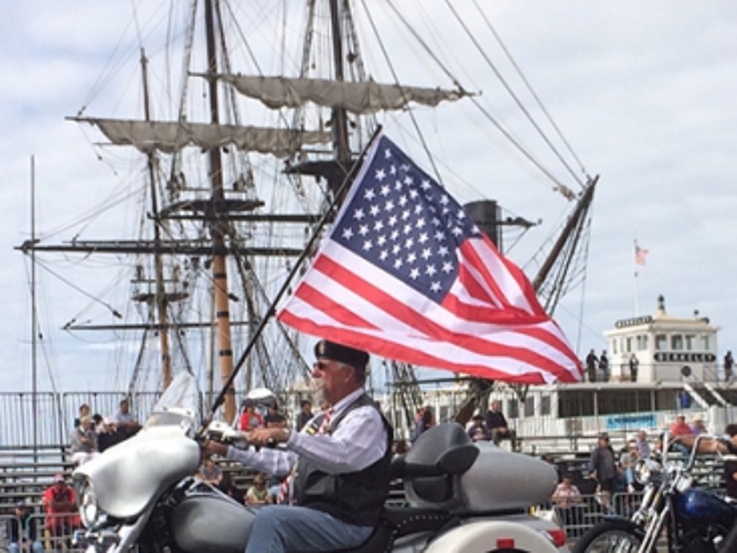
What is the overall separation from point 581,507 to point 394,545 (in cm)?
1607

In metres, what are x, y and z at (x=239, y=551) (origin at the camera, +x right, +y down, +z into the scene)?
(-0.57, 1.21, 7.47)

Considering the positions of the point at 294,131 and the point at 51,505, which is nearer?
the point at 51,505

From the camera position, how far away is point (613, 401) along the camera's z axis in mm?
58232

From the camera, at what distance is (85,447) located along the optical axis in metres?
21.8

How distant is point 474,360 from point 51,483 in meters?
11.9

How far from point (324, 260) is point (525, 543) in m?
3.97

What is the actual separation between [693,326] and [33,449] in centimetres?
4126

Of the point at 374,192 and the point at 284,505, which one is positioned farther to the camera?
the point at 374,192

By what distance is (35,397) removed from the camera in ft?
80.4

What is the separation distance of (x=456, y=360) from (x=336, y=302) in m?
0.92

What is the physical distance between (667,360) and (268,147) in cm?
1576

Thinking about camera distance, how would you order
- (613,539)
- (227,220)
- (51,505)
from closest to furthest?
(613,539), (51,505), (227,220)

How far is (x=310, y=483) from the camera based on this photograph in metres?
7.87

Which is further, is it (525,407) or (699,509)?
(525,407)

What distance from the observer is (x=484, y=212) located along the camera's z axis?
34958mm

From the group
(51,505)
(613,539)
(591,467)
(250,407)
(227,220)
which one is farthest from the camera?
(227,220)

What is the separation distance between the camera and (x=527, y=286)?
12302 mm

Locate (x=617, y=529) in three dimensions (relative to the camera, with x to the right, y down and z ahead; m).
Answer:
(1.68, 1.71, 11.71)

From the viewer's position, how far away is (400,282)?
1195cm

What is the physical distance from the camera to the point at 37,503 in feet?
68.0

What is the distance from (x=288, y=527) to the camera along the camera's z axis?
24.6 ft

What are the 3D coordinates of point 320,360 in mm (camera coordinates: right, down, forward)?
(-225, 394, 7953)
